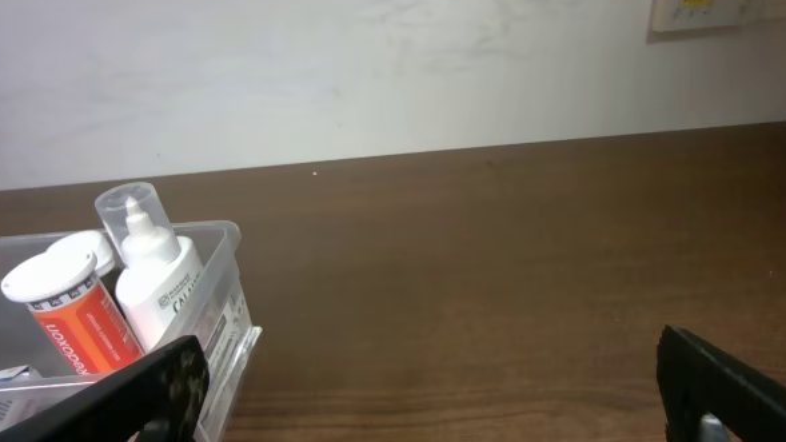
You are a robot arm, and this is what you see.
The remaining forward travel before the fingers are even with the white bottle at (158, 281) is 0.130 m.
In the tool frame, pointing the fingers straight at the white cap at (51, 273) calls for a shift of 0.165 m left and 0.040 m down.
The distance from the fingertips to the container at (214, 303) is 0.201 m.
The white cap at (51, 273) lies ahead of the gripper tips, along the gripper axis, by 0.090 m.
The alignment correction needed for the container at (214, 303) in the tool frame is 0.119 m left and 0.091 m down.
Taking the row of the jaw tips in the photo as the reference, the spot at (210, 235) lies above it.
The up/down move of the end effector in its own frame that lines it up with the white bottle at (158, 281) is 0.072 m down.
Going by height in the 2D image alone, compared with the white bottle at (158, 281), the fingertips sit lower.
